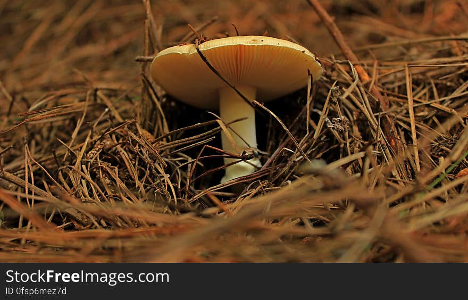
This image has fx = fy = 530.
Input: Estimate the actual length of the mushroom cap at (234, 67).
a: 0.25 metres b: 0.05 metres c: 0.14 metres d: 0.08 metres
Output: d
Input: Depth reading at the white mushroom stem at (240, 129)?
a: 0.10 metres b: 0.27 metres c: 0.17 metres d: 0.44 metres
Output: b
Input: Give the 3D distance separating the mushroom cap at (234, 67) and the white mushroom stem at (240, 129).
a: 0.04 metres b: 0.05 metres c: 0.08 metres d: 0.02 metres
Output: a
